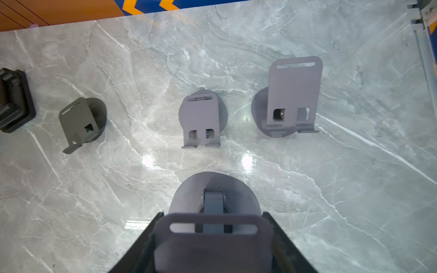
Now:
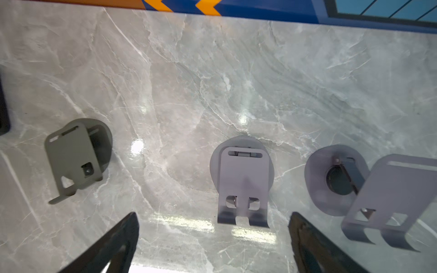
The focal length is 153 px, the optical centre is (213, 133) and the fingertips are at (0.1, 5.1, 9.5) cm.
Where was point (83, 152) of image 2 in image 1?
[85, 118]
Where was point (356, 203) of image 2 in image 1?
[269, 106]
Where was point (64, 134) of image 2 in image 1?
[71, 108]
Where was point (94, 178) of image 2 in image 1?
[94, 132]
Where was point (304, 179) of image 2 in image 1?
[251, 113]
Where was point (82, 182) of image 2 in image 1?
[85, 136]
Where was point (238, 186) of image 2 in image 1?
[197, 122]
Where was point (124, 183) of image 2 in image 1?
[117, 139]
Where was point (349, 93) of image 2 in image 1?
[281, 44]
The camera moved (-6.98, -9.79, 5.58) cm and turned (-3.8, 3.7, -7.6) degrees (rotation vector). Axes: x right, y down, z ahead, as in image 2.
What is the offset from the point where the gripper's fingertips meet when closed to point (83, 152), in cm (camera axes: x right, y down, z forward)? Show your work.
In image 1: (85, 118)
Lens distortion: small
Without the rotation = (85, 118) rotated by (3.8, -3.7, 7.6) degrees = (70, 88)
Parallax in y = 88 − 152 = -64 px
Pixels from centre = 88 − 133 = -45 px
Depth = (focal length × move down − pixels from centre × move ahead) / parallax = (153 × (-9.79) − (-45) × 5.58) / (-64) = (-1497.87 − (-251.1)) / (-64) = -1246.77 / (-64) = 19.5 cm
Right of the camera = (x − centre x) × depth / focal length = (83 − 213) × 19.5 / 153 = -16.6 cm
Down from the camera = (y − centre y) × depth / focal length = (152 − 133) × 19.5 / 153 = 2.4 cm
From the fingertips = (right, down, depth) − fingertips = (-16.6, 2.4, 19.5) − (0.1, 5.1, 9.5) = (-16.7, -2.7, 10.0) cm
Between the fingers? no
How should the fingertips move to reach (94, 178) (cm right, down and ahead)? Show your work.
In image 1: (94, 132)
Lens distortion: small
Without the rotation = (94, 132) rotated by (3.8, -3.7, 7.6) degrees = (78, 104)
Parallax in y = 104 − 178 = -74 px
Pixels from centre = 104 − 133 = -29 px
Depth = (focal length × move down − pixels from centre × move ahead) / parallax = (153 × (-9.79) − (-29) × 5.58) / (-74) = (-1497.87 − (-161.82)) / (-74) = -1336.05 / (-74) = 18.1 cm
Right of the camera ≈ -14.1 cm
Down from the camera ≈ 5.0 cm
From the fingertips = (right, down, depth) − fingertips = (-14.1, 5.0, 18.1) − (0.1, 5.1, 9.5) = (-14.2, -0.1, 8.6) cm
Between the fingers? no
